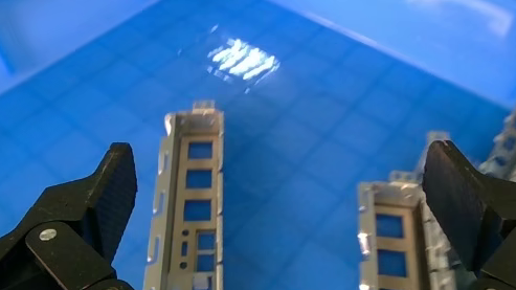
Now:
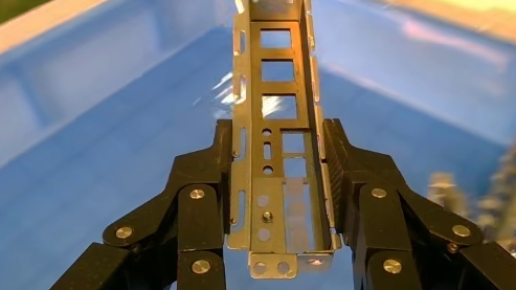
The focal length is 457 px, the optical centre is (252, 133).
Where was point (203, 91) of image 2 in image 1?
[188, 42]
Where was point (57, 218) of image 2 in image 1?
[23, 171]
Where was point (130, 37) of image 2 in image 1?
out of view
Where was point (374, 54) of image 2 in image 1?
[371, 7]
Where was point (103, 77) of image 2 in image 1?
[78, 24]
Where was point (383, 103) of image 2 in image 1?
[379, 60]
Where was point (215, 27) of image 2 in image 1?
out of view
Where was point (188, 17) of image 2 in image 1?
out of view
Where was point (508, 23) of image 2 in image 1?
out of view
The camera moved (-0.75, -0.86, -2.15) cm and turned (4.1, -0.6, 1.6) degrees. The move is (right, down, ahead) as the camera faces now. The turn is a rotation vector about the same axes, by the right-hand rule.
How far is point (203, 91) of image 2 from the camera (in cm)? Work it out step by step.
In image 1: (188, 42)
Lens distortion: small
With the camera's turn undone = (188, 42) rotated by (-4.1, 0.6, -1.6) degrees = (192, 77)
Shift in y = 77 - 91 = -14 px
Pixels from centre = 77 - 133 = -56 px
Depth = (focal length * move down - pixels from centre * move ahead) / shift = (457 * (-0.86) - (-56) * (-2.15)) / (-14) = (-393.02 - 120.4) / (-14) = -513.42 / (-14) = 36.7 cm
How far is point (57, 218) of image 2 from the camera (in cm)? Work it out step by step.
In image 1: (23, 171)
Lens distortion: small
With the camera's turn undone = (23, 171) rotated by (-4.1, 0.6, -1.6) degrees = (29, 210)
Shift in x = 29 - 57 = -28 px
Pixels from centre = 29 - 252 = -223 px
Depth = (focal length * move right - pixels from centre * move ahead) / shift = (457 * (-0.75) - (-223) * (-2.15)) / (-28) = (-342.75 - 479.45) / (-28) = -822.2 / (-28) = 29.4 cm
